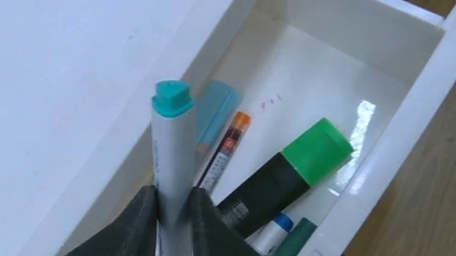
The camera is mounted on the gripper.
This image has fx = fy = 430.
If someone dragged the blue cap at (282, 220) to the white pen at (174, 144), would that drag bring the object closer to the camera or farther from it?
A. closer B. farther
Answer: A
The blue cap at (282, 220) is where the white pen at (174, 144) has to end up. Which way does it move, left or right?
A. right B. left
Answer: A
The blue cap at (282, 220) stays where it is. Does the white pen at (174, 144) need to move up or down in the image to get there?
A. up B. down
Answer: B
